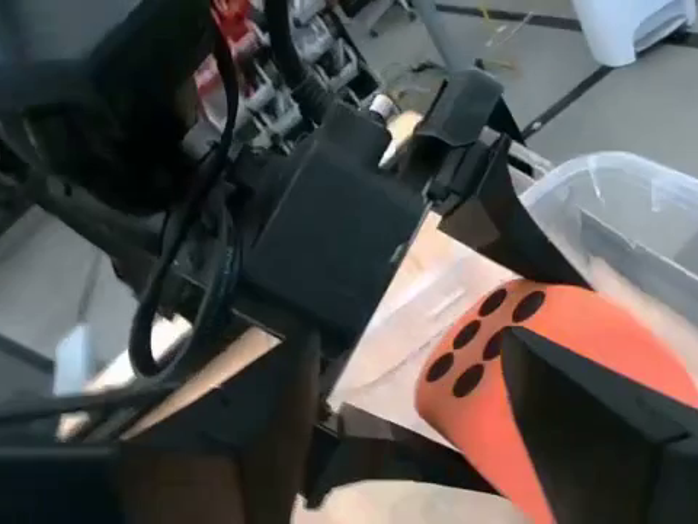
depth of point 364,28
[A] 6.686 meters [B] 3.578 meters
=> B
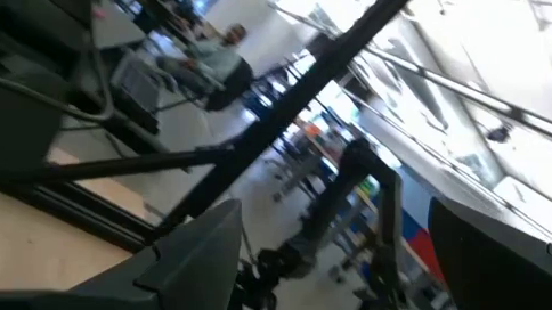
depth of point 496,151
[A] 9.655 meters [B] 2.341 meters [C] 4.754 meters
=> C
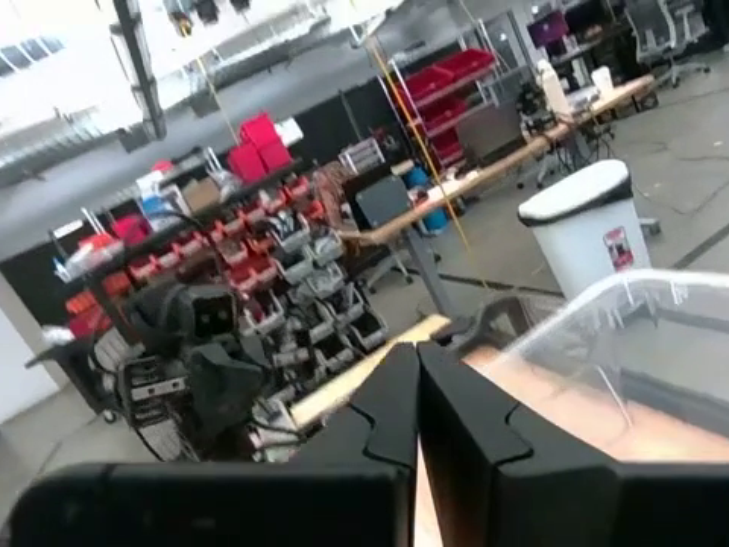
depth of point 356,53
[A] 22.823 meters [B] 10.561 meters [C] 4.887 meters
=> C
